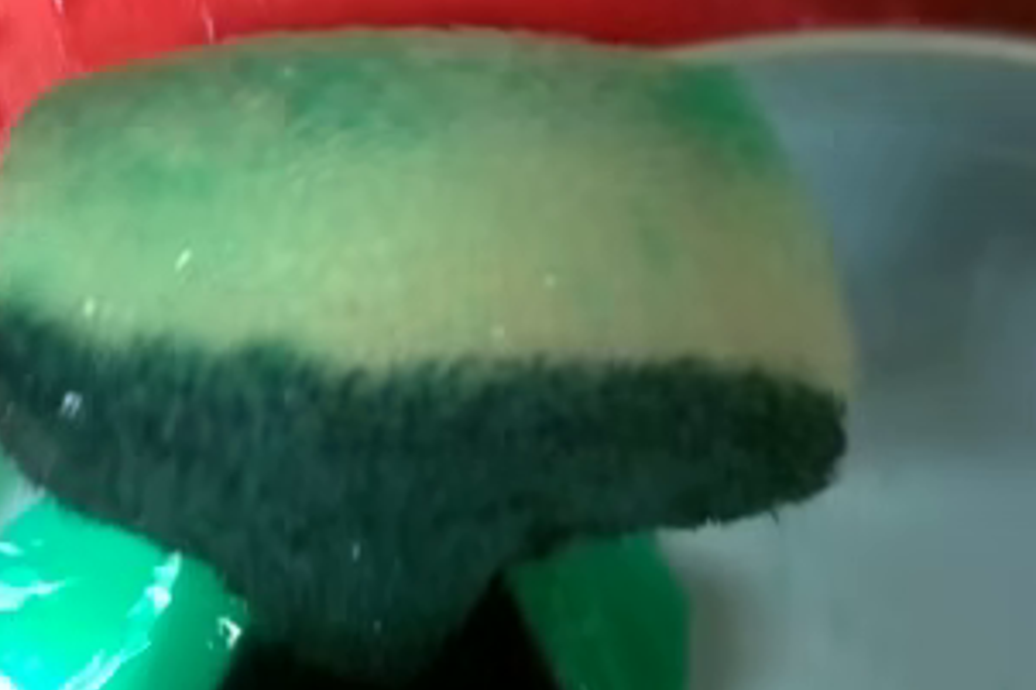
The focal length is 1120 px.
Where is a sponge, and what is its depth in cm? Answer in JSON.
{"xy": [413, 334], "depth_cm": 6.6}
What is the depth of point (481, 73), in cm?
7.5
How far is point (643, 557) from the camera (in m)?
0.105
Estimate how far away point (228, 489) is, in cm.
6.7
